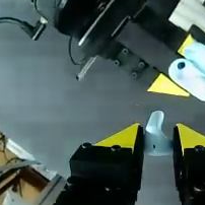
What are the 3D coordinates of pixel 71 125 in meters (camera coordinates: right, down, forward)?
(-0.057, 0.043, 0.390)

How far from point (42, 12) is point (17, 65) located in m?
0.273

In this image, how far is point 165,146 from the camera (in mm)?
99

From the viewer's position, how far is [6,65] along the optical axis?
0.396m

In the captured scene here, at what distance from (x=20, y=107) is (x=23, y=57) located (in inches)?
3.69

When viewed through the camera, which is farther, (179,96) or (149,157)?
(149,157)

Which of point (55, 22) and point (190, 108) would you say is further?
point (190, 108)

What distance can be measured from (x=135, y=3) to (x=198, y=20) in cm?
20.1

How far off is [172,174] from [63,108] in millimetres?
230

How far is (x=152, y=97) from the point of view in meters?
0.359

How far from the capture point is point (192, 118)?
1.158ft

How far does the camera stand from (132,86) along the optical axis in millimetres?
362

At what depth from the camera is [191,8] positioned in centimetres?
31.9

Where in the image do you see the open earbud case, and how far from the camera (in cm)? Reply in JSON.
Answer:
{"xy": [200, 72], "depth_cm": 17.4}

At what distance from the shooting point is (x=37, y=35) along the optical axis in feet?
0.709

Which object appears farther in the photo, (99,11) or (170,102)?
(170,102)

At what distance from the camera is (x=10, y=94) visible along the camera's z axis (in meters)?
0.403

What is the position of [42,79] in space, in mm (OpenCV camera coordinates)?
(-113, -37, 388)
